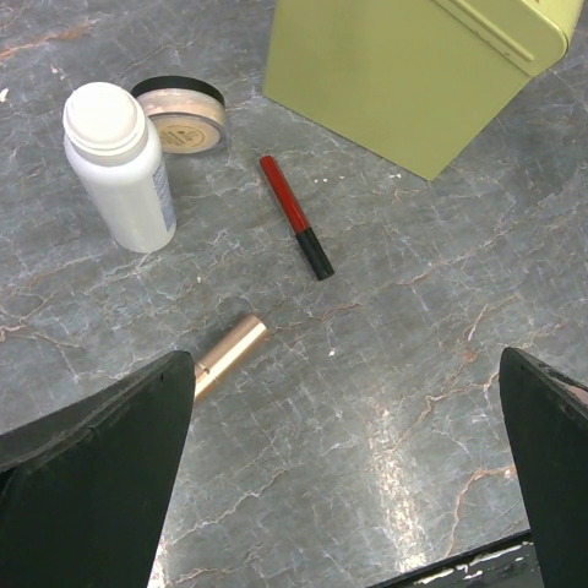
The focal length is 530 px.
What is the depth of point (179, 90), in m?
0.33
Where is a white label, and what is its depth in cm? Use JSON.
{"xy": [161, 180], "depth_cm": 28.0}
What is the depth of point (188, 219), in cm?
37.5
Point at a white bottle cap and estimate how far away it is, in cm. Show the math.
Position in the image: (103, 116)
Edges: (69, 137), (138, 102)
Size in pixels = √((138 - 69)² + (137 - 102)²) = 77 px
Actual size ≈ 3.3 cm
Depth = focal length × actual size / size in pixels = 530 × 3.3 / 77 = 22.7 cm
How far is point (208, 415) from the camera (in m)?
0.35
